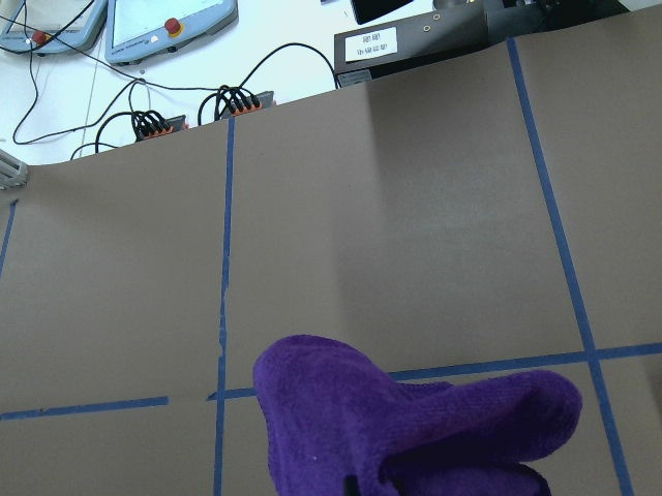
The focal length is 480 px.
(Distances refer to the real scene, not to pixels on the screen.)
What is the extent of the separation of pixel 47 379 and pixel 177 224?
272 mm

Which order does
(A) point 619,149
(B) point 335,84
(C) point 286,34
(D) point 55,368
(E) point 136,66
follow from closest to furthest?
(A) point 619,149
(D) point 55,368
(B) point 335,84
(C) point 286,34
(E) point 136,66

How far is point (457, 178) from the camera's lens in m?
0.572

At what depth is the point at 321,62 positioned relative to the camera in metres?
0.830

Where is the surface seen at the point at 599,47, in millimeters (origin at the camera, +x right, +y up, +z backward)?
(324, 242, -577)

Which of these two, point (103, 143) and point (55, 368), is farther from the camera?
point (103, 143)

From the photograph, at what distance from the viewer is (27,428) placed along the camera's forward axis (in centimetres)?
63.0

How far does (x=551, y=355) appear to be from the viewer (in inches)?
18.64

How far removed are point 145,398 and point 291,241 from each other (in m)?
0.265

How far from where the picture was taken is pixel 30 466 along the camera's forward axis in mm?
607

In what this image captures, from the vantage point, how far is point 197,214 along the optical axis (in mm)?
671

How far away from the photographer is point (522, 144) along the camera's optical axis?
1.846 feet

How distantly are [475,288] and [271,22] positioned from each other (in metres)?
0.668

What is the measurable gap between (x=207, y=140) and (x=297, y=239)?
23.3 centimetres

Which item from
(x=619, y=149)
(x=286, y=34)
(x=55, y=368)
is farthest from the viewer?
(x=286, y=34)

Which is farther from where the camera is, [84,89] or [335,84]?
[84,89]

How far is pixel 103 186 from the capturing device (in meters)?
0.748

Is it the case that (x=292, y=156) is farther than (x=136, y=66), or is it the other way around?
(x=136, y=66)

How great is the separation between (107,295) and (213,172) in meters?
0.228

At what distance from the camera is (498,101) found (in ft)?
1.942

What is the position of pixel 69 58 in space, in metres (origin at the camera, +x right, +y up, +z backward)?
(-0.585, 0.420, -1.063)

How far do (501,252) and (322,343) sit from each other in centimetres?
35.9

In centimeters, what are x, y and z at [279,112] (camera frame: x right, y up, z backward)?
(-7.6, 19.5, -69.4)
